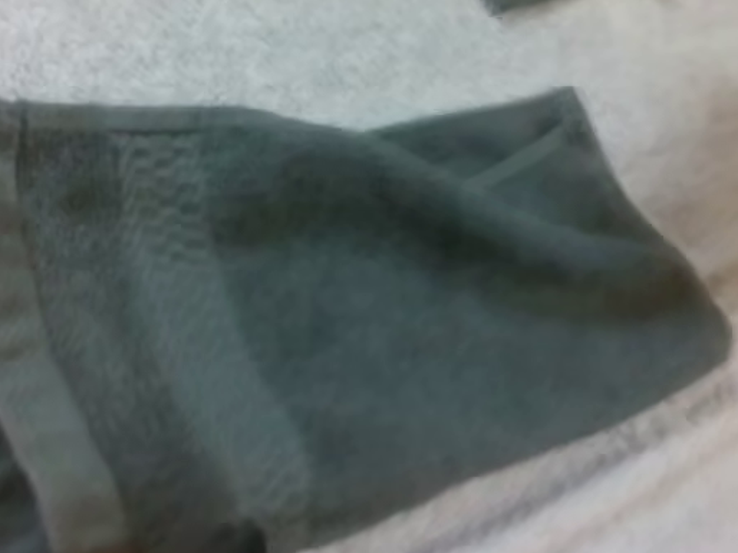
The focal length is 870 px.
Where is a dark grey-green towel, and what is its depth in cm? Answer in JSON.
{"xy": [282, 325], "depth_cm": 30.7}
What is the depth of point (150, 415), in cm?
27.0
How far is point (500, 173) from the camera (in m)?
0.39
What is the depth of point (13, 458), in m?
0.25
